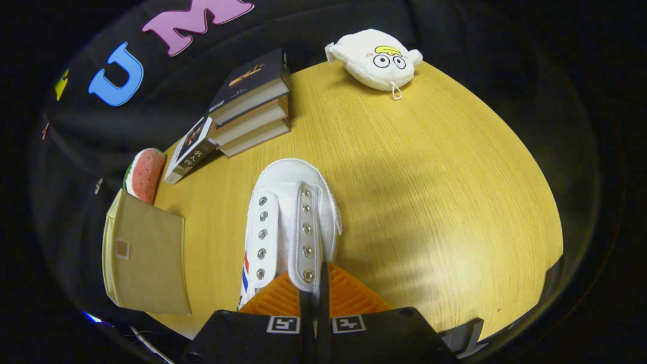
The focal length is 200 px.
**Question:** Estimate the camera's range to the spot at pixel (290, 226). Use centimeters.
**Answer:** approximately 13.5 centimetres

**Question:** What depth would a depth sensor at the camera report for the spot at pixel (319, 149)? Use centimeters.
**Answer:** approximately 31.0 centimetres

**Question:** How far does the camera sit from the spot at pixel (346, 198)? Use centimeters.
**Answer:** approximately 24.9 centimetres

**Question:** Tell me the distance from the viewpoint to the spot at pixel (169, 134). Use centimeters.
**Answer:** approximately 67.0 centimetres

